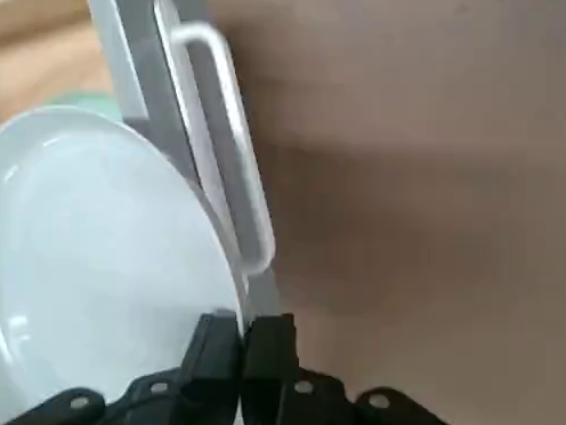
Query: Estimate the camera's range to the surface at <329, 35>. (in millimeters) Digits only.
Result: 484
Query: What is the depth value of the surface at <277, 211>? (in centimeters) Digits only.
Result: 56.4
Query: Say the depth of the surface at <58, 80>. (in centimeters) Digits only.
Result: 37.9
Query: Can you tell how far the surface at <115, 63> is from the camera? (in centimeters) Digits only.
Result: 23.3
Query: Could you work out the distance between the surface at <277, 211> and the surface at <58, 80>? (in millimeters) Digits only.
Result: 290
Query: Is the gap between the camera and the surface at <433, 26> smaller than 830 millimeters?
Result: Yes.
